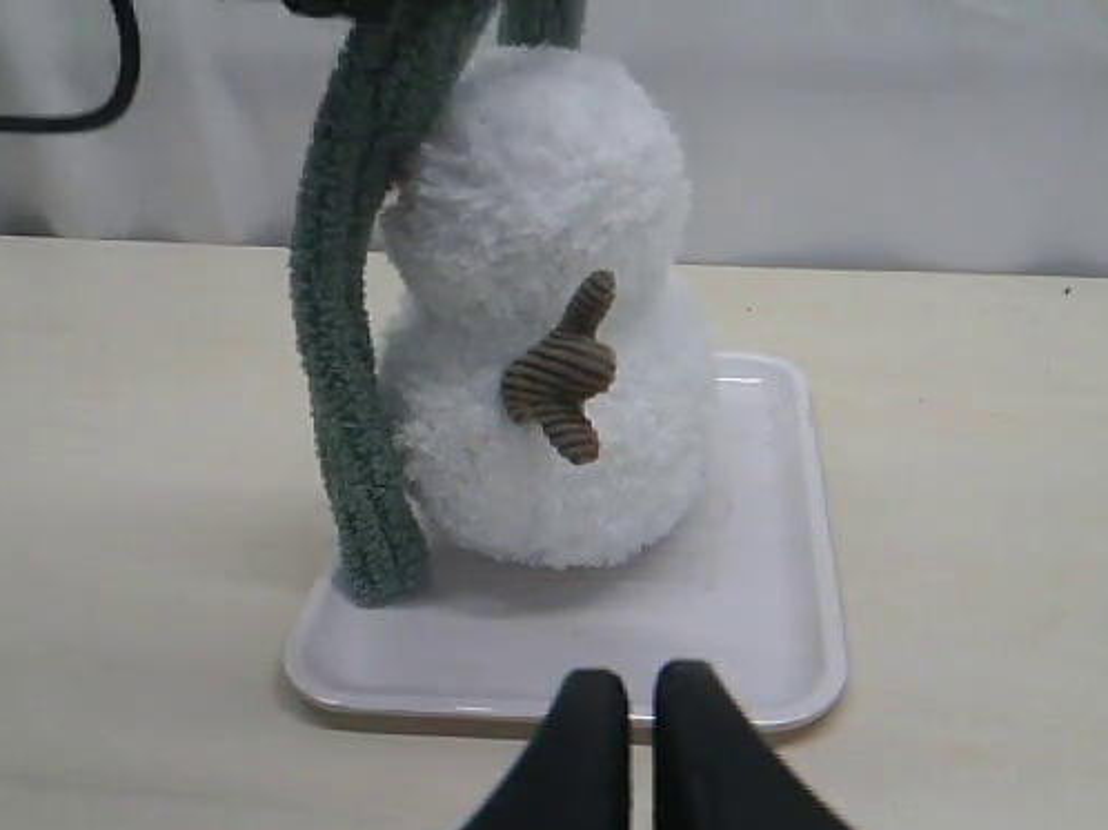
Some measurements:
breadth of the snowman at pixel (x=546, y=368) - 11.2 cm.
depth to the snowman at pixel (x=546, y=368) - 33.5 cm.
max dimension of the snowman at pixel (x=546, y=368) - 17.8 cm.
